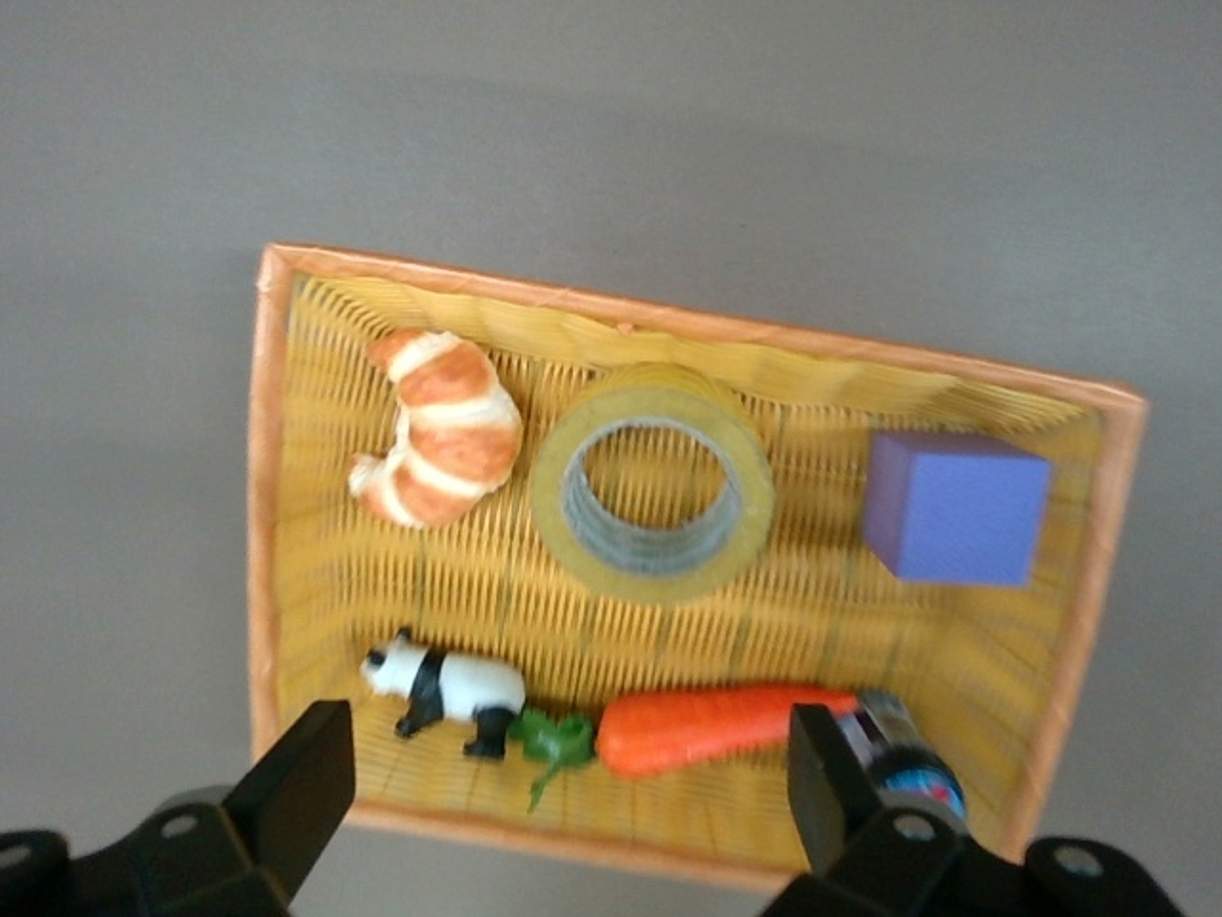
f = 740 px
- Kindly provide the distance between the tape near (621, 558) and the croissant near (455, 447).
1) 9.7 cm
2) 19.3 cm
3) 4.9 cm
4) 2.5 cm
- 1
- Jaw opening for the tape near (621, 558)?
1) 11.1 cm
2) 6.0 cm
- 1
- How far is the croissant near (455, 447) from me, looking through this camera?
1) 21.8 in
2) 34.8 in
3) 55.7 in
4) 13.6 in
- 4
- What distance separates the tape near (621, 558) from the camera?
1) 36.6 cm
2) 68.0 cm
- 1
